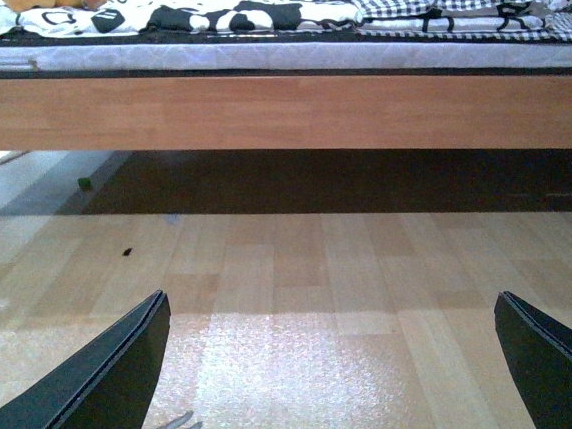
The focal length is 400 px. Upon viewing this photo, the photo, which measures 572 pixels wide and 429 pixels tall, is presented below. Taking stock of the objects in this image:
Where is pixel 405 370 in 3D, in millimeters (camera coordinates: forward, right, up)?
(717, 218, -286)

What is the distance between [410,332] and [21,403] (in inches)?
32.28

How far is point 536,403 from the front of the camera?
8.6cm

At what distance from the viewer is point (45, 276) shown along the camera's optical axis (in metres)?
0.97

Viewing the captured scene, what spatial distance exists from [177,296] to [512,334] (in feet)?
2.92

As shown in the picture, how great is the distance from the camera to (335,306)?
2.877 feet

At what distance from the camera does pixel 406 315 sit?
844mm

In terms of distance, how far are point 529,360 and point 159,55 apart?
36.45 inches

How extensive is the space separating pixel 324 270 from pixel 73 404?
92.8 cm

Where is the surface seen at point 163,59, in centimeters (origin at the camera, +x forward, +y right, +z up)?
(86.9, -26.5, 33.6)

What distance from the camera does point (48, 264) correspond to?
1.01 m

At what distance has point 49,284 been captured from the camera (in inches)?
37.35

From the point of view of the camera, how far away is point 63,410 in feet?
0.22

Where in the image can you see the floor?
(83, 183)

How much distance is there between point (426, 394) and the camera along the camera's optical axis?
667mm
